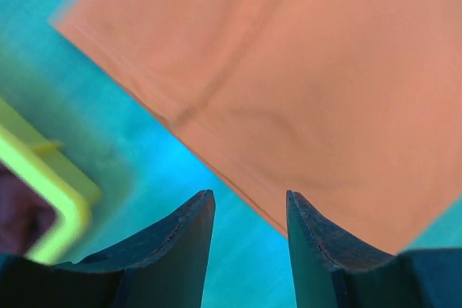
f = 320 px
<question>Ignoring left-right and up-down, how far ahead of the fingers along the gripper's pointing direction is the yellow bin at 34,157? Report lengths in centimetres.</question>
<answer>4.4</answer>
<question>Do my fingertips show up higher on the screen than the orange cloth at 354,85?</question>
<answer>no</answer>
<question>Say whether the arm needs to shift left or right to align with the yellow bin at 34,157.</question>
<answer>left</answer>
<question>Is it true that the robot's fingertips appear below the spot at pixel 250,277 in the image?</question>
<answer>no</answer>
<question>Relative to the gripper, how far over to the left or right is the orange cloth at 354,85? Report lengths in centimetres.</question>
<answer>right by 7.7</answer>
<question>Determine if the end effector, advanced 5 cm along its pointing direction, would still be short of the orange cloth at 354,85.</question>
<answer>yes</answer>
